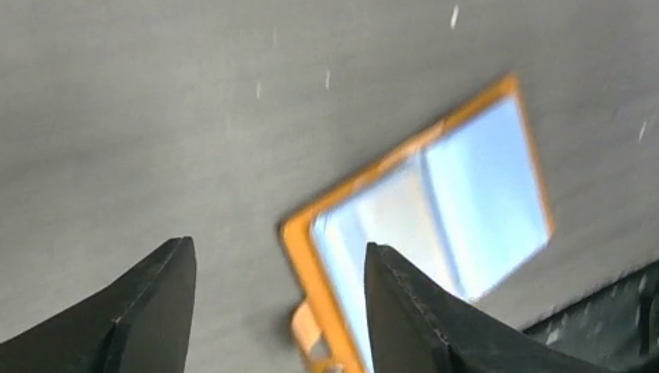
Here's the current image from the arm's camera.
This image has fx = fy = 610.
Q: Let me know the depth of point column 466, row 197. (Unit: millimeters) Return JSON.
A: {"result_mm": 322}
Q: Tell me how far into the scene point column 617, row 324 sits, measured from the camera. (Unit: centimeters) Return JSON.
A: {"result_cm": 44.1}
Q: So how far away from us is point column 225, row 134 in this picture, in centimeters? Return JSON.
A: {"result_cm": 25.1}
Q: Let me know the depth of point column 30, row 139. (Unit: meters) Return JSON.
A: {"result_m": 0.210}
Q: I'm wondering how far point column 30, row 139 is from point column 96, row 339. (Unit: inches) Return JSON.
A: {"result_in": 6.0}
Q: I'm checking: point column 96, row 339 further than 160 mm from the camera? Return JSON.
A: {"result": false}
